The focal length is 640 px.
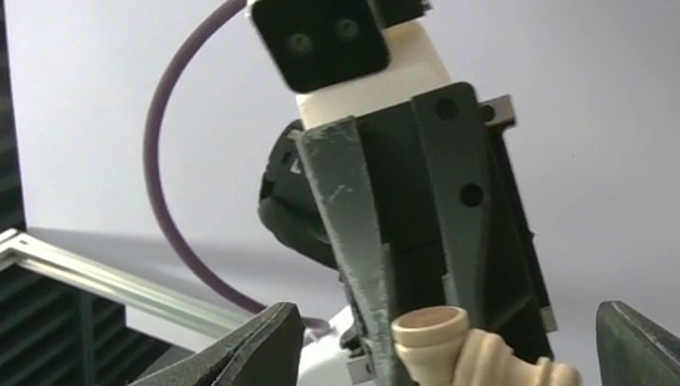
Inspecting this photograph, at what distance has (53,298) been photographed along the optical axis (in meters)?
3.32

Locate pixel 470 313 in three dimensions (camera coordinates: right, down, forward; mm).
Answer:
(35, 33, 170)

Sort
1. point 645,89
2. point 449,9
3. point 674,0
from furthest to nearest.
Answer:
point 449,9, point 645,89, point 674,0

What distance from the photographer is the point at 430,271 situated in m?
0.21

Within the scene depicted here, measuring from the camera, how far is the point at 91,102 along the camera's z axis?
87.4cm

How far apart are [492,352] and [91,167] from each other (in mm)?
863

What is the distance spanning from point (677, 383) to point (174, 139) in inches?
31.62

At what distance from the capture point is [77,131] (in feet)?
2.97

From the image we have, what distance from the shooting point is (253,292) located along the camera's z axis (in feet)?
2.95

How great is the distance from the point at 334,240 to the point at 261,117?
0.59 m

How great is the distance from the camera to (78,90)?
876mm

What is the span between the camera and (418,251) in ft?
0.71

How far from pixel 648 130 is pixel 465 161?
1.574 ft

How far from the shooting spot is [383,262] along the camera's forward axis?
19.4cm

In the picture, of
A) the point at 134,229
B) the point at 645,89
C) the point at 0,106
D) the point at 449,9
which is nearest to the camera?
the point at 645,89

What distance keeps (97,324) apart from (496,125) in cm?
366.4

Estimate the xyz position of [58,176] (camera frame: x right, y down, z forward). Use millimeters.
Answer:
(-377, -20, 955)

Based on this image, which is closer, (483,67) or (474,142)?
(474,142)

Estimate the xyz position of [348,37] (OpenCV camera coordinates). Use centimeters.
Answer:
(0.4, -5.5, 23.7)

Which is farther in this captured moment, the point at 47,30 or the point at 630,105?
the point at 47,30

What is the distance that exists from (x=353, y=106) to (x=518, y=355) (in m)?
0.11

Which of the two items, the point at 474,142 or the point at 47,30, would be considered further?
the point at 47,30

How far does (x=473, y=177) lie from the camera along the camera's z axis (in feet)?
0.65
